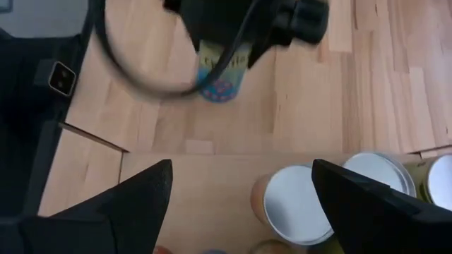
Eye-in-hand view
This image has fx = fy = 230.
**depth from camera for the can at (372, 164)**
218 millimeters

**Lateral offset, tool tip to the can at (372, 164)?**
right 132 millimeters

